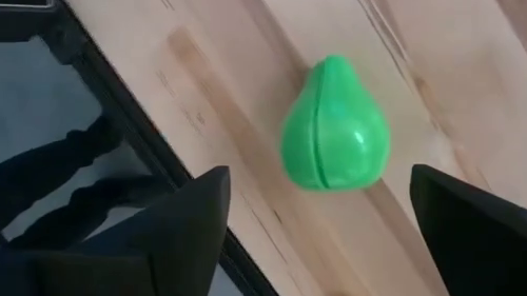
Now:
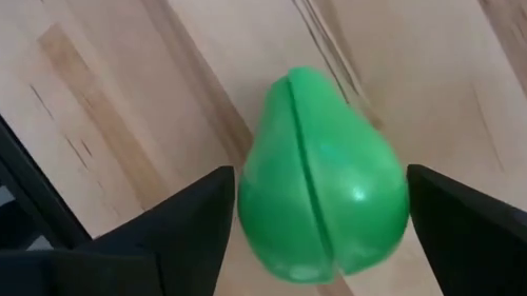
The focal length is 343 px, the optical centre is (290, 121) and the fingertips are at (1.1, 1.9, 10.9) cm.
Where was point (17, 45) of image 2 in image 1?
[151, 43]
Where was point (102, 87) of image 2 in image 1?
[213, 69]
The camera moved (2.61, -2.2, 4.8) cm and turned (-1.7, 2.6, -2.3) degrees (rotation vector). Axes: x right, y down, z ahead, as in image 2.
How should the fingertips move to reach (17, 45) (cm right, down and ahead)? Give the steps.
Match in image 1: (151, 43)
Lens distortion: small
Without the rotation = (151, 43) rotated by (1.7, -2.6, 2.3) degrees = (135, 25)
Shift in x = 135 − 17 = 118 px
Pixels from centre = 135 − 290 = -155 px
Depth = (focal length × move right − pixels from centre × move ahead) ÷ shift = (343 × 2.61 − (-155) × 4.8) ÷ 118 = (895.23 − (-744)) ÷ 118 = 1639.23 ÷ 118 = 13.9 cm
Right of the camera = (x − centre x) × depth ÷ focal length = (17 − 290) × 13.9 ÷ 343 = -11.1 cm
Down from the camera = (y − centre y) × depth ÷ focal length = (45 − 121) × 13.9 ÷ 343 = -3.1 cm
Offset = (right, down, depth) − fingertips = (-11.1, -3.1, 13.9) − (1.1, 1.9, 10.9) = (-12.2, -5.0, 3.0) cm
Between the fingers? no
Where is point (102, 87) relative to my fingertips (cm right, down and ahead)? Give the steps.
Match in image 1: (213, 69)
Lens distortion: small
Without the rotation = (213, 69) rotated by (1.7, -2.6, 2.3) degrees = (198, 54)
Shift in x = 198 − 102 = 96 px
Pixels from centre = 198 − 290 = -92 px
Depth = (focal length × move right − pixels from centre × move ahead) ÷ shift = (343 × 2.61 − (-92) × 4.8) ÷ 96 = (895.23 − (-441.6)) ÷ 96 = 1336.83 ÷ 96 = 13.9 cm
Right of the camera = (x − centre x) × depth ÷ focal length = (102 − 290) × 13.9 ÷ 343 = -7.6 cm
Down from the camera = (y − centre y) × depth ÷ focal length = (87 − 121) × 13.9 ÷ 343 = -1.4 cm
Offset = (right, down, depth) − fingertips = (-7.6, -1.4, 13.9) − (1.1, 1.9, 10.9) = (-8.7, -3.3, 3.0) cm
Between the fingers? no
